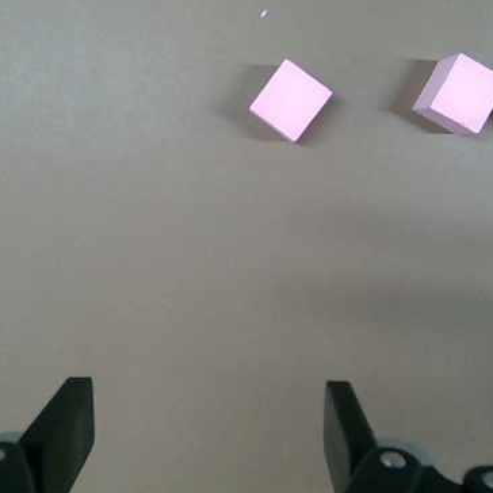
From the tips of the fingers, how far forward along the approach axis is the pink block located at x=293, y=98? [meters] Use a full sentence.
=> Projected onto the approach axis, the distance from the fingertips to the pink block located at x=293, y=98 comes to 0.391 m.
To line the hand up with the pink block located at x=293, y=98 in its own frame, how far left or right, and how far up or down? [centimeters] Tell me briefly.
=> It's 6.3 cm right and 15.4 cm up.
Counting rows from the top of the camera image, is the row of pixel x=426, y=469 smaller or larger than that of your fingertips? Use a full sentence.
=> The row number is larger for pixel x=426, y=469.
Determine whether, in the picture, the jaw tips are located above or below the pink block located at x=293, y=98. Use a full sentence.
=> The jaw tips appear below the pink block located at x=293, y=98 in the picture.
